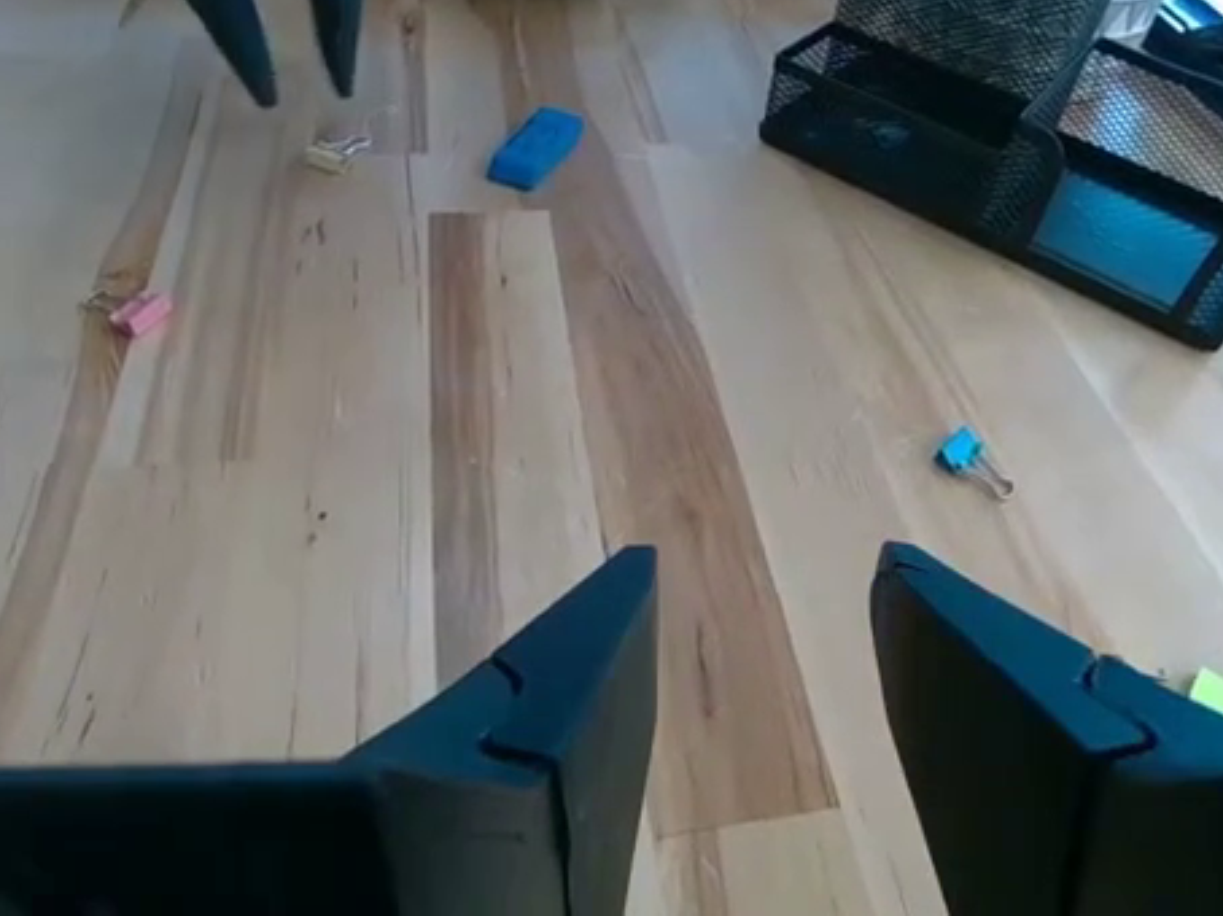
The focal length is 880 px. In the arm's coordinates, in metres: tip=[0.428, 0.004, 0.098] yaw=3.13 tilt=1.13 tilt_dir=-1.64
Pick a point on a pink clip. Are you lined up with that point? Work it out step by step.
Pink clip: pixel (138, 316)
Going straight down, the gripper lands at: (688, 870)
Offset right in the picture ≈ -0.172 m
Offset up in the picture ≈ 0.150 m
Picture right, in the arm's axes = (cos(yaw), sin(yaw)) = (cos(3.13), sin(3.13)) = (-1.000, 0.012)
Picture up, in the arm's axes = (-sin(yaw), cos(yaw)) = (-0.012, -1.000)
Move = offset right * picture right + offset up * picture up = -0.172 * (-1.000, 0.012) + 0.150 * (-0.012, -1.000) = (0.170, -0.152) m
Goal = tip + move = (0.428, 0.004) + (0.170, -0.152) = (0.598, -0.148) m
Distance to move = sqrt(0.170^2 + (-0.152)^2) = 0.228 m
Lined up (within 0.02 m)? 0.228 >= 0.02, so no
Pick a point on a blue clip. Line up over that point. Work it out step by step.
Blue clip: pixel (965, 453)
Going straight down, the gripper lands at: (688, 870)
Offset right in the picture ≈ 0.084 m
Offset up in the picture ≈ 0.121 m
Picture right, in the arm's axes = (cos(yaw), sin(yaw)) = (cos(3.13), sin(3.13)) = (-1.000, 0.012)
Picture up, in the arm's axes = (-sin(yaw), cos(yaw)) = (-0.012, -1.000)
Move = offset right * picture right + offset up * picture up = 0.084 * (-1.000, 0.012) + 0.121 * (-0.012, -1.000) = (-0.085, -0.120) m
Goal = tip + move = (0.428, 0.004) + (-0.085, -0.120) = (0.343, -0.116) m
Distance to move = sqrt((-0.085)^2 + (-0.120)^2) = 0.147 m
Lined up before moving (within 0.02 m)? 0.147 >= 0.02, so no
